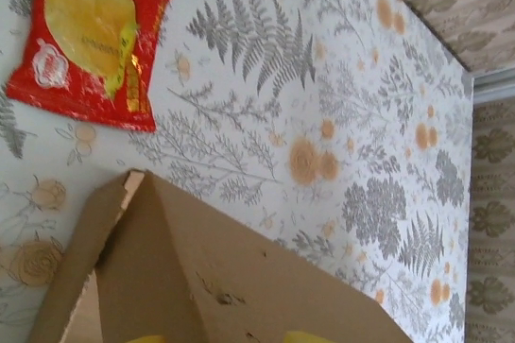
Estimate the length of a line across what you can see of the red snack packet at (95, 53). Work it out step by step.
Actual size ≈ 8.0 cm
Edges: (26, 46), (152, 60)
Size in the image = √((152 − 26)² + (60 − 46)²) = 127 px
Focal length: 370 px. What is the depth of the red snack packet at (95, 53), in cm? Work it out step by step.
Distance from the camera = focal length × actual size / size in the image = 370 × 8.0 / 127 = 23.3 cm
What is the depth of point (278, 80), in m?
0.341
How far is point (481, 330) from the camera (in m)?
0.663
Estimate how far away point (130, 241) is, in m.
0.181
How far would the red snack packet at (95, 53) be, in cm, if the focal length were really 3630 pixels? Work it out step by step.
Distance from the camera = focal length × actual size / size in the image = 3630 × 8.0 / 127 = 228.7 cm
